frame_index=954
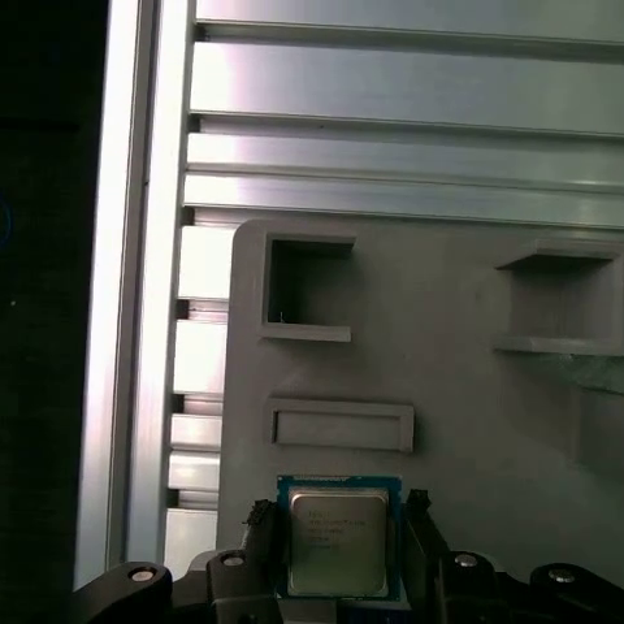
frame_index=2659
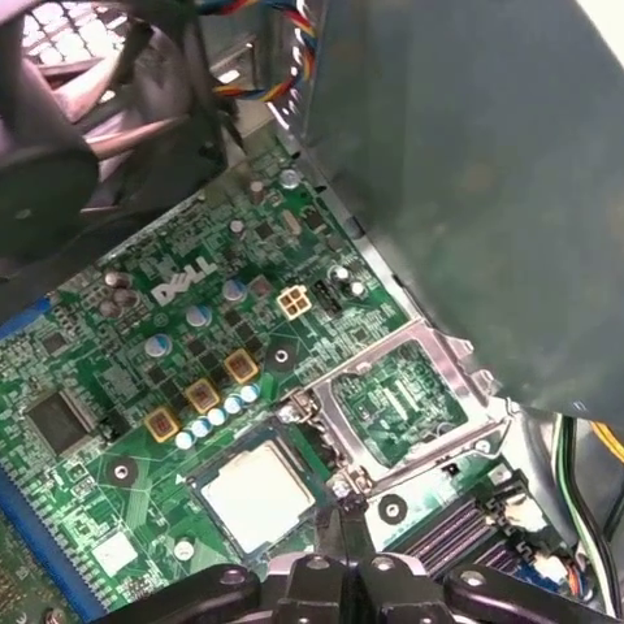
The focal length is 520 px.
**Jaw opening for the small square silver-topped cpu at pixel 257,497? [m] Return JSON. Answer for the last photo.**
{"estimate_m": 0.033}

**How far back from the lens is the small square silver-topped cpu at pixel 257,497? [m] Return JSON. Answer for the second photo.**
{"estimate_m": 0.194}

